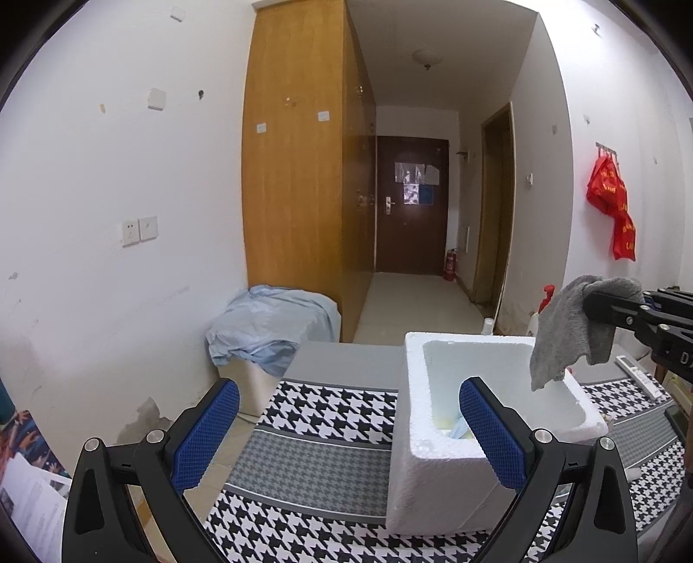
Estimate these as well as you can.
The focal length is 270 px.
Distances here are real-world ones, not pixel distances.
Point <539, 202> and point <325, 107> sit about 4.7 ft from each other.
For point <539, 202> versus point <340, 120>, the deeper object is point <539, 202>.
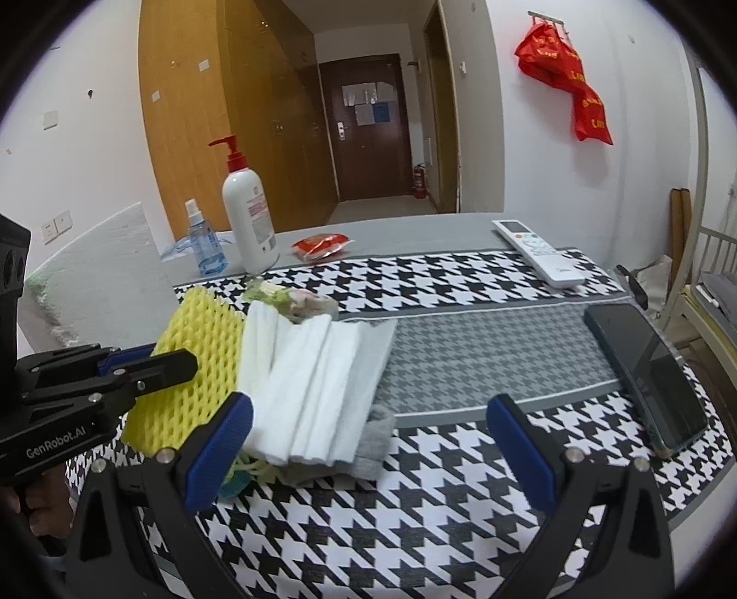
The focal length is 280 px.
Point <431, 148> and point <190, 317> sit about 10.3 ft from each other.
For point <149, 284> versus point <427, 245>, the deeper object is point <427, 245>.
